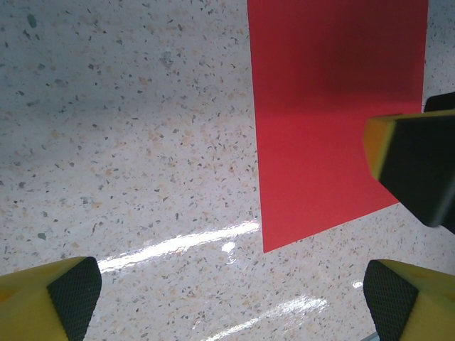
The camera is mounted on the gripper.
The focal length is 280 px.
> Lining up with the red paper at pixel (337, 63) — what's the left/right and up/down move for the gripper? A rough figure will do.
right 82mm, up 49mm
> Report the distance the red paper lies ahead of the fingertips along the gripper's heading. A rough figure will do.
164mm
